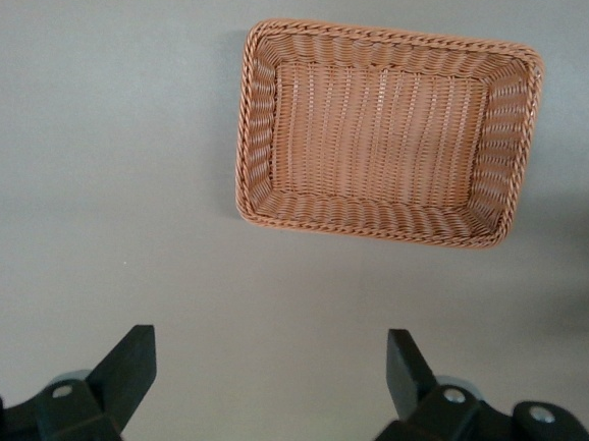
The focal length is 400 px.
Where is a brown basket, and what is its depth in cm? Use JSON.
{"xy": [380, 132], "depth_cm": 52.6}
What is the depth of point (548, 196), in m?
0.541
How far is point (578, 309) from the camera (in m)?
0.576
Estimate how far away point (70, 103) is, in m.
0.528
